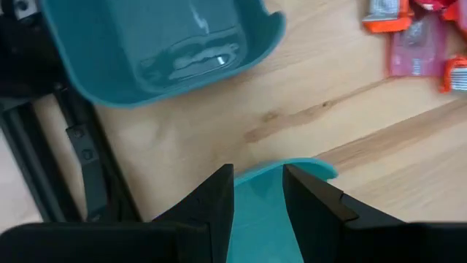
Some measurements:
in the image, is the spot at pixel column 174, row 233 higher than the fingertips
no

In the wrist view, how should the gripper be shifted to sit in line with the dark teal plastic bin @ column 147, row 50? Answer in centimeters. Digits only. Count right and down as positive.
-9.7, -5.4

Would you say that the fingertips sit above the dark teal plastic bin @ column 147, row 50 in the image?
no

